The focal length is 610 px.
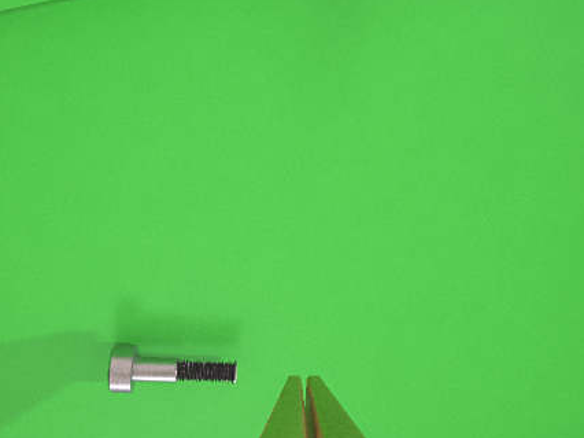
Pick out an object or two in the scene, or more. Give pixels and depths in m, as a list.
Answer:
- bolt (161, 370): 0.147 m
- tray (268, 212): 0.138 m

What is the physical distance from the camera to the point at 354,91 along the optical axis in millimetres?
126

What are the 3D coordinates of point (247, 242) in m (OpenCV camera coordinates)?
(-0.010, 0.005, 0.141)

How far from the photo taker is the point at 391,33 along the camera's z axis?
12.1 centimetres

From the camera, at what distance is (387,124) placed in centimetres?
13.0

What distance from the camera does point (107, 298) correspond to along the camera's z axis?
0.15 metres

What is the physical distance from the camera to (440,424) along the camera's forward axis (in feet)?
0.57

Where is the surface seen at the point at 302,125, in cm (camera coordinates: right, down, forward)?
(0.2, -2.0, 12.9)

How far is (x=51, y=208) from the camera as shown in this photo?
133mm

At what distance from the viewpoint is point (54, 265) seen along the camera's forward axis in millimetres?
140

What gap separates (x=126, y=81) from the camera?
0.12 m
